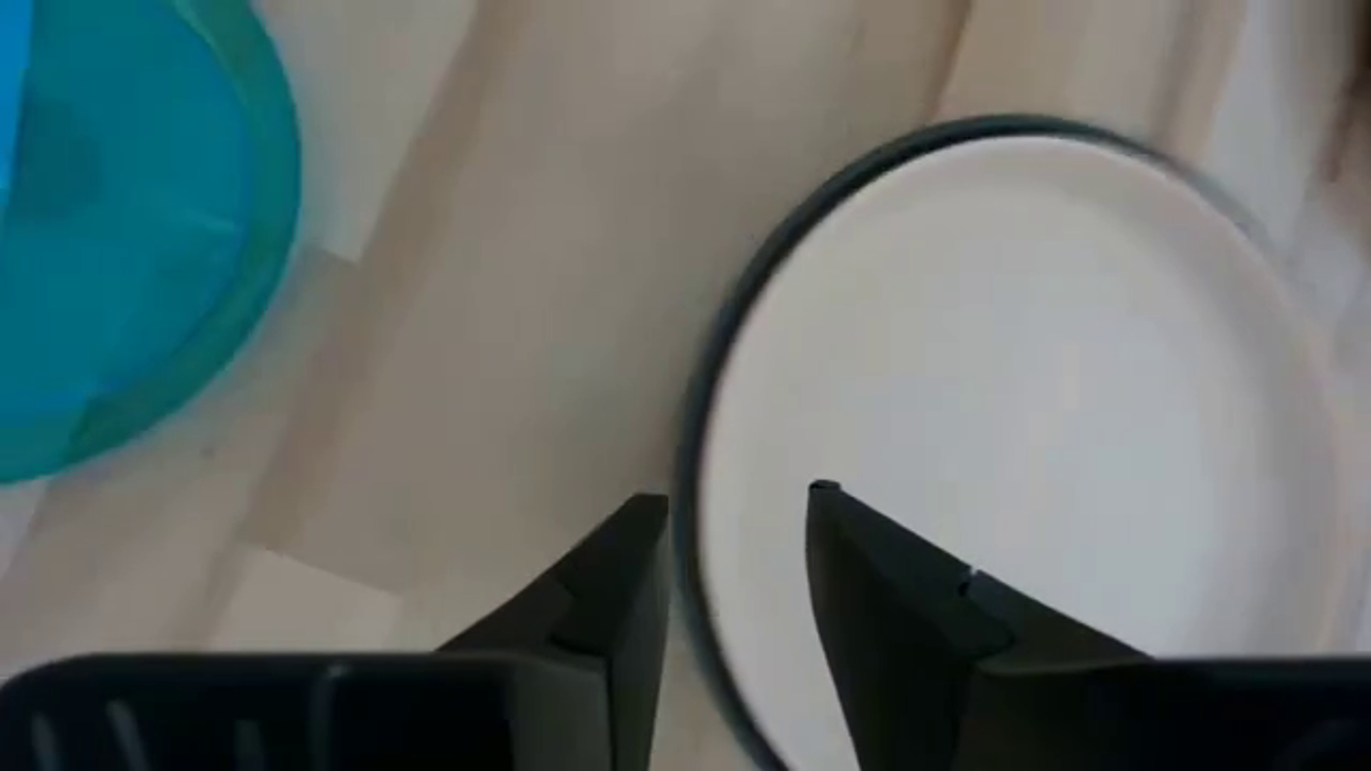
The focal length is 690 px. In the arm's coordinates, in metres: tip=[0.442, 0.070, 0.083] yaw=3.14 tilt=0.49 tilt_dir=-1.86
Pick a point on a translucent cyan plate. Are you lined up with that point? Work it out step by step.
Translucent cyan plate: pixel (155, 195)
Spot straight below the gripper: (668, 485)
Error right in the picture ≈ -0.141 m
Error up in the picture ≈ 0.078 m
Picture right, in the arm's axes = (cos(yaw), sin(yaw)) = (cos(3.14), sin(3.14)) = (-1.000, 0.002)
Picture up, in the arm's axes = (-sin(yaw), cos(yaw)) = (-0.002, -1.000)
Move = error right * picture right + error up * picture up = -0.141 * (-1.000, 0.002) + 0.078 * (-0.002, -1.000) = (0.141, -0.078) m
Goal = tip + move = (0.442, 0.070) + (0.141, -0.078) = (0.583, -0.008) m
Length of the move = sqrt(0.141^2 + (-0.078)^2) = 0.161 m
Lined up (within 0.02 m)? 0.161 >= 0.02, so no
